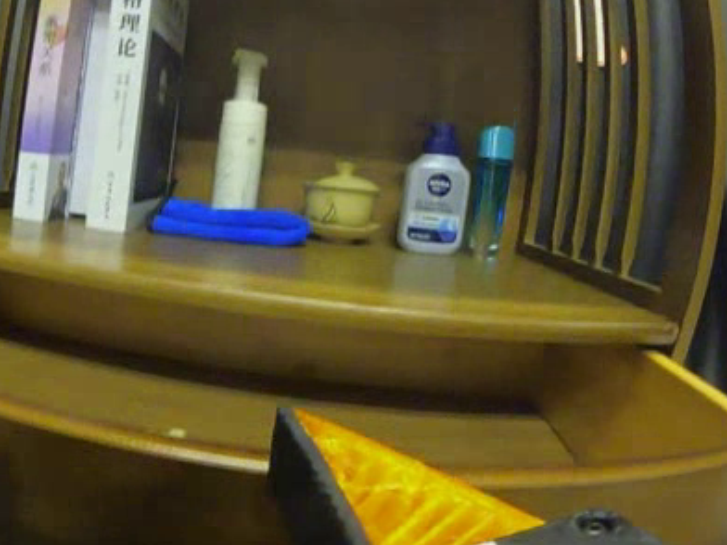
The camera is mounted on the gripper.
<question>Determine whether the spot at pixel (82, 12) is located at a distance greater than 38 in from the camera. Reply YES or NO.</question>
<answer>NO</answer>
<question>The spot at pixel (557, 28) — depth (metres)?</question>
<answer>around 0.598 m</answer>
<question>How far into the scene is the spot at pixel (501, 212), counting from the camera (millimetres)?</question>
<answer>around 588 mm</answer>
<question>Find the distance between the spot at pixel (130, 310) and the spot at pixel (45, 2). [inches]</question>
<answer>around 12.0 in</answer>
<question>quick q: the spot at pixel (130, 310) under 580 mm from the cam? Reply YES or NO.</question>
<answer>YES</answer>
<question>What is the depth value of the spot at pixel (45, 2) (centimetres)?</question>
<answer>around 40.1 cm</answer>
